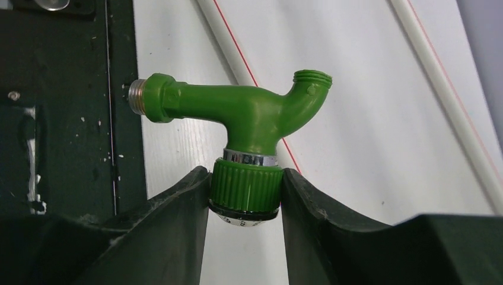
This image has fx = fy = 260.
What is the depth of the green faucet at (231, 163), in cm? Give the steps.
True size ≈ 7.0 cm
Opposite edges: (230, 85), (233, 224)
Size in pixels = sqrt((233 - 230)^2 + (224 - 85)^2) = 139 px
Distance from the camera = focal length * true size / size in pixels = 260 * 7.0 / 139 = 13.1 cm
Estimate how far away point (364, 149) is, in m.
0.390
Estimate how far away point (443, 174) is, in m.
0.452
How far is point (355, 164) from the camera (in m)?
0.376
